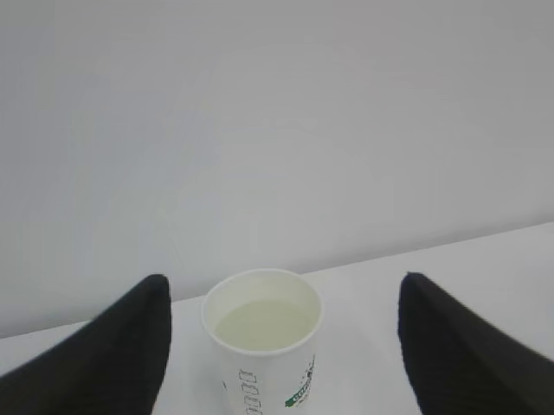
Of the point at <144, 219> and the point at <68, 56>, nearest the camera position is the point at <68, 56>.
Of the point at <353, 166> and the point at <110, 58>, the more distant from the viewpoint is the point at <353, 166>.
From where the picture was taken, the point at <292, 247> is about 522 millimetres away.
